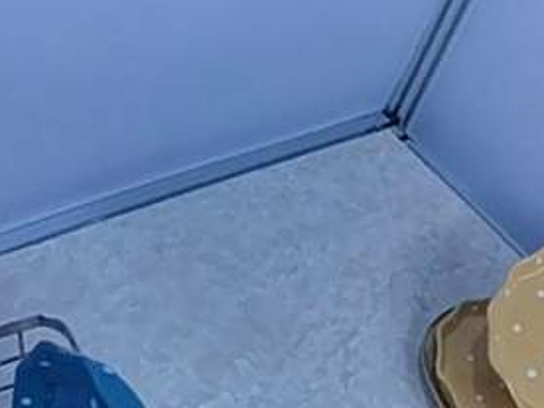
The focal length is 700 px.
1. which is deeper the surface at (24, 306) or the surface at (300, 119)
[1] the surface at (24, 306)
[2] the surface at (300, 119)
2
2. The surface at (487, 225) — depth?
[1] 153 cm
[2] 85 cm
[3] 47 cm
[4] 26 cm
2
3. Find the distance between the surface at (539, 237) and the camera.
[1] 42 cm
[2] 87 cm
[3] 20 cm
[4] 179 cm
2
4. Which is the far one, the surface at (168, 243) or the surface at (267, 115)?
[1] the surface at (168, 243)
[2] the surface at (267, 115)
2
